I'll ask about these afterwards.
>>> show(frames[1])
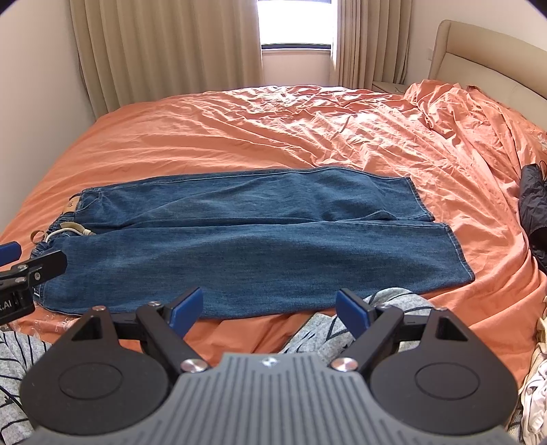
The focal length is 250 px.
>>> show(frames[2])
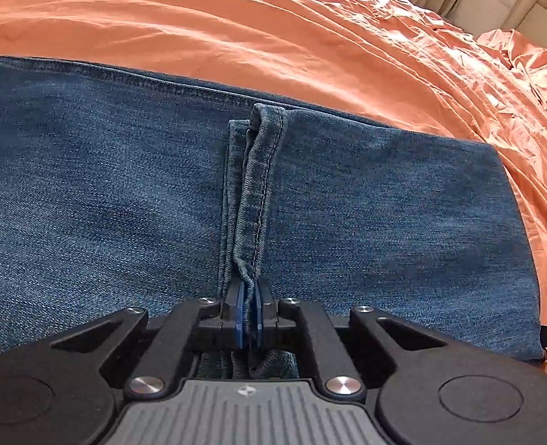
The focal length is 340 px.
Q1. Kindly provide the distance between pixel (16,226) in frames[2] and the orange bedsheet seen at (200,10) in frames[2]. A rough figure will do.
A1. Roughly 0.3 meters

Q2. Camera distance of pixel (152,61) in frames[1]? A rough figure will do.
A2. Roughly 1.4 meters

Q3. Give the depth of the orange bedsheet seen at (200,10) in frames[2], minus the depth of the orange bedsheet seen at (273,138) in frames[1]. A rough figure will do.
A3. -0.4 meters

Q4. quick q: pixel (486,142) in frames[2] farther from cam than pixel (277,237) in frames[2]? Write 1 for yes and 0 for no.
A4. 1

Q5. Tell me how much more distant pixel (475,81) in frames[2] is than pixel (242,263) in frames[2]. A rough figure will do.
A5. Roughly 0.3 meters

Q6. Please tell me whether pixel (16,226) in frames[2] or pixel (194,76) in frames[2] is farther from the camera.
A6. Pixel (194,76) in frames[2]

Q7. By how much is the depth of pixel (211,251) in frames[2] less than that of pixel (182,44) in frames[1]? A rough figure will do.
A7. 1.2 meters

